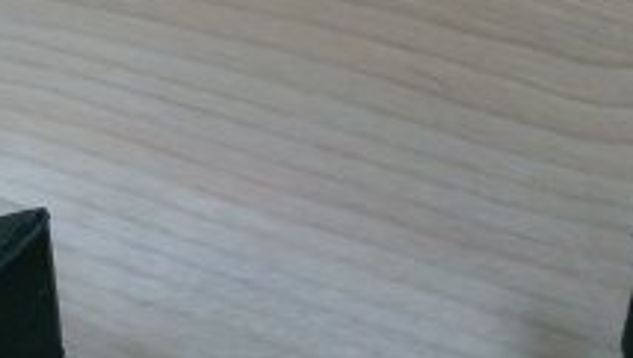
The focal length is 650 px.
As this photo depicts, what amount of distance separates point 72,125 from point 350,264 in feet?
0.212

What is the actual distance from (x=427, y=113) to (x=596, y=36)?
4.2 cm

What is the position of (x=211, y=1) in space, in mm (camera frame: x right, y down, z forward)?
(-24, -40, 146)

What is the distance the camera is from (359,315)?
0.376 feet

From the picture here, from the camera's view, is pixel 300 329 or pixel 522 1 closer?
pixel 300 329

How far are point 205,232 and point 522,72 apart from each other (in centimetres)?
7.4

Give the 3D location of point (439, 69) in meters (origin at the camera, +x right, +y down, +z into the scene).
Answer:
(0.026, -0.023, 0.138)

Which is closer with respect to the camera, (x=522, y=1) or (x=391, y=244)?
(x=391, y=244)

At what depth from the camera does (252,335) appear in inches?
4.44

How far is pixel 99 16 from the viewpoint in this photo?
14.5 centimetres

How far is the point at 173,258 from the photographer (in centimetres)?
11.9

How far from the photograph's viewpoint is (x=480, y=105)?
134 mm

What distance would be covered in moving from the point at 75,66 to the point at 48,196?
0.032m

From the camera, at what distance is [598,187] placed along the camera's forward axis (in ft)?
0.412

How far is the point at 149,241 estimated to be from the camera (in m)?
0.121

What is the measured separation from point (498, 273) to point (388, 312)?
2.1 cm

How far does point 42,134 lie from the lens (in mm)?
131

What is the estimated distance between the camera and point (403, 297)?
0.116 meters

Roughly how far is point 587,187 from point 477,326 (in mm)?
36

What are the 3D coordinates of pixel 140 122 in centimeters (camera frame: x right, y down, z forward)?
(-3.7, -1.2, 13.2)
